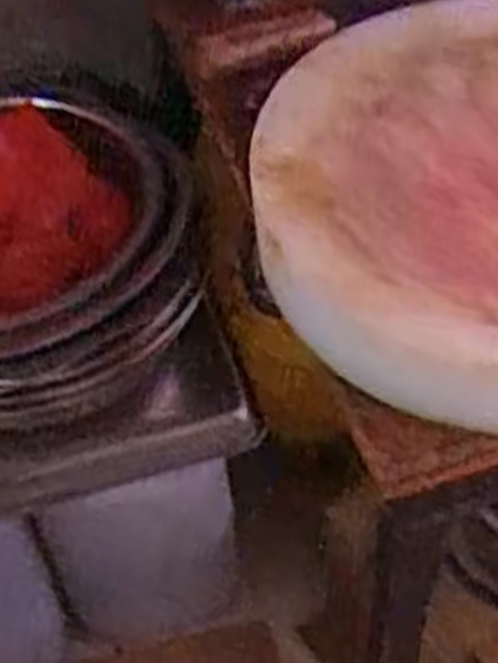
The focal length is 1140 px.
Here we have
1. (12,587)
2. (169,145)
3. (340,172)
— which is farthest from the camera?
(12,587)

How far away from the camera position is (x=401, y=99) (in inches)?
38.70

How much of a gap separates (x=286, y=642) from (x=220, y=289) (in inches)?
17.99

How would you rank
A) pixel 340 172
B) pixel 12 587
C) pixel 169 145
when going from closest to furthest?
1. pixel 340 172
2. pixel 169 145
3. pixel 12 587

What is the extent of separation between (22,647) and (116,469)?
352mm

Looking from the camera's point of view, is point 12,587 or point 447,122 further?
point 12,587

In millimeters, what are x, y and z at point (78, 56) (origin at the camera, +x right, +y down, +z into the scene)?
(-186, -301, 1323)

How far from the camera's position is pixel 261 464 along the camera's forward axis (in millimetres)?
1449

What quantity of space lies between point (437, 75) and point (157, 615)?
79.1cm

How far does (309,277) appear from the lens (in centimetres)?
85.8

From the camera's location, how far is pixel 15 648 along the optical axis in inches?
56.47

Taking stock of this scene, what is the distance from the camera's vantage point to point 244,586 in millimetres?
1452

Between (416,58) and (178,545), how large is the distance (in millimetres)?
704

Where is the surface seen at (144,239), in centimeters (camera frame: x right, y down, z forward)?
(-10.9, -9.5, 123.6)

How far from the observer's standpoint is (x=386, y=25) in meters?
1.013

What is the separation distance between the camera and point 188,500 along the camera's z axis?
4.636ft

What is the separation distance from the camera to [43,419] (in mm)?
1168

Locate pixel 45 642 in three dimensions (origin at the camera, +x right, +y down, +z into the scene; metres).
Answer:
(-0.257, 0.393, 1.434)

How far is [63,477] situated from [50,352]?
0.477ft

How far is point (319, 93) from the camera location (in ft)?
3.270

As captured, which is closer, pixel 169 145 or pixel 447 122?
pixel 447 122

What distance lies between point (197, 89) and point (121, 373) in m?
0.294
